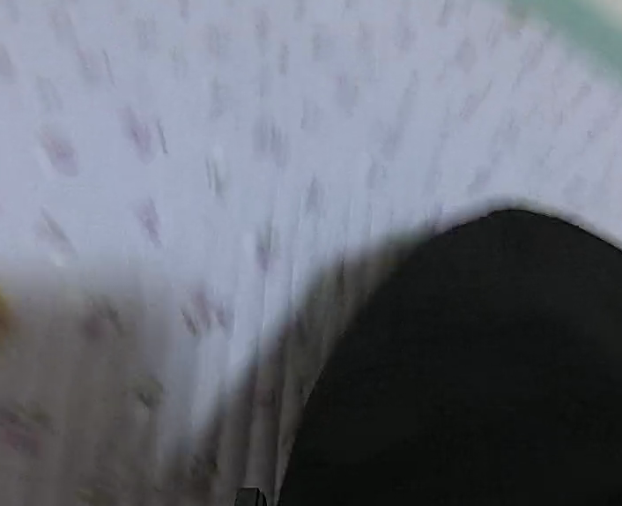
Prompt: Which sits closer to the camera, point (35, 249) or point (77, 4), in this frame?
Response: point (35, 249)

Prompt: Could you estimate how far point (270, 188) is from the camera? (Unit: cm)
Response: 19.8

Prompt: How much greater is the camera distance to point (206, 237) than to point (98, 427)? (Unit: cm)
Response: 4.4

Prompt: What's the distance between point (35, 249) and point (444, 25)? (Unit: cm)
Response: 27.7

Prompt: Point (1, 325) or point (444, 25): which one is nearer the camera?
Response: point (1, 325)

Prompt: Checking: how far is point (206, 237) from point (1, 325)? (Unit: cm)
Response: 7.2

